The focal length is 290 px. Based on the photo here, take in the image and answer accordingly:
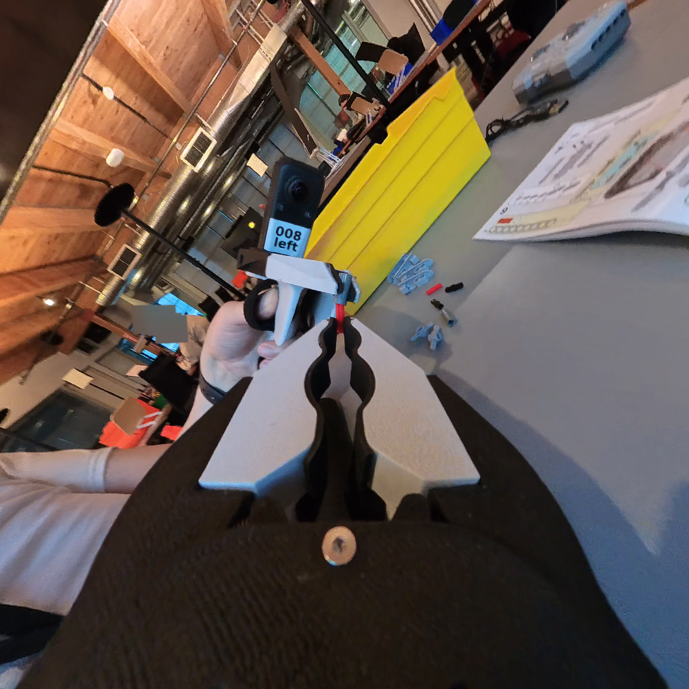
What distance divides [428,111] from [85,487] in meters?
0.568

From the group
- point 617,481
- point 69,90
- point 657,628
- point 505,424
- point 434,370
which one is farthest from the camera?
point 69,90

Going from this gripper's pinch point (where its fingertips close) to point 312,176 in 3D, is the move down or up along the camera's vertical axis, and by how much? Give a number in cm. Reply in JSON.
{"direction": "up", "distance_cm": 13.3}

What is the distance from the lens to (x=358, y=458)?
77 mm

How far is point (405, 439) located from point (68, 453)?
45.8 centimetres

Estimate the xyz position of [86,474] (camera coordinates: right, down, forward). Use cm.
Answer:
(-29.7, 15.0, 33.2)

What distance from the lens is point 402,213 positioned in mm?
357

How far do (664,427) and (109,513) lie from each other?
41.6 centimetres

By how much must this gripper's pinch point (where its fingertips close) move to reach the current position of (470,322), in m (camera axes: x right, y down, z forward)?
(0.096, -0.003, 0.063)

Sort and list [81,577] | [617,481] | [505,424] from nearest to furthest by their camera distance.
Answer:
1. [617,481]
2. [505,424]
3. [81,577]

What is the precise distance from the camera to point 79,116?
364.3cm

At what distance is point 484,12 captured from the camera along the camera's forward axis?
1.838 metres

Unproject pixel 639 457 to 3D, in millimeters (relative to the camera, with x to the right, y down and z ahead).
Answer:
(109, 41, 106)

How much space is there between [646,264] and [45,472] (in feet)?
1.794

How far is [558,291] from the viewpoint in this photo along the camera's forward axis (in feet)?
0.569

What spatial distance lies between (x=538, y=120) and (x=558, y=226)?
22.2 centimetres

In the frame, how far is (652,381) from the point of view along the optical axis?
116 mm

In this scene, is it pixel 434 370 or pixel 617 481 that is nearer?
pixel 617 481

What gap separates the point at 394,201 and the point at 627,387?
302 mm

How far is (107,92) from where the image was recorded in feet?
11.269

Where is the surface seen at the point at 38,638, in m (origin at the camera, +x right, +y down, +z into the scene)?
(-0.211, 0.203, 0.199)

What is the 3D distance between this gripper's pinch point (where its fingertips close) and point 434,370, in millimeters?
98

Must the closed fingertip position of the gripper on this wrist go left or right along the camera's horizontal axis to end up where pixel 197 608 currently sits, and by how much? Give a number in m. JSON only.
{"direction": "left", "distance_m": 0.020}

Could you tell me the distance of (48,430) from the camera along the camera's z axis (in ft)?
16.028

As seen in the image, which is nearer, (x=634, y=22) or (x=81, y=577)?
(x=81, y=577)

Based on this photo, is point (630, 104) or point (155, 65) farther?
point (155, 65)

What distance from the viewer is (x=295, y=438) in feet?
0.243
